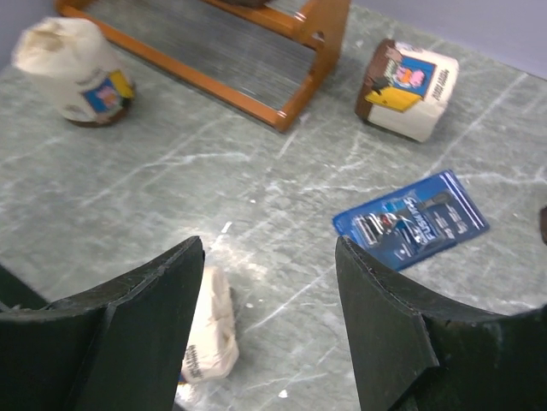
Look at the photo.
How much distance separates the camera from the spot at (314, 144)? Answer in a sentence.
The range from the camera to the spot at (314, 144) is 0.516 meters.
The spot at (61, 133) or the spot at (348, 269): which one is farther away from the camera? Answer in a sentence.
Ranking the spot at (61, 133) and the spot at (348, 269) by depth, the farther comes out as the spot at (61, 133).
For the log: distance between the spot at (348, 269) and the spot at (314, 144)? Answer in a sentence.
The segment joining the spot at (348, 269) and the spot at (314, 144) has a length of 0.413 meters.
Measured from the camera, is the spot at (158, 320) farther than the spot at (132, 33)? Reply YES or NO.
NO
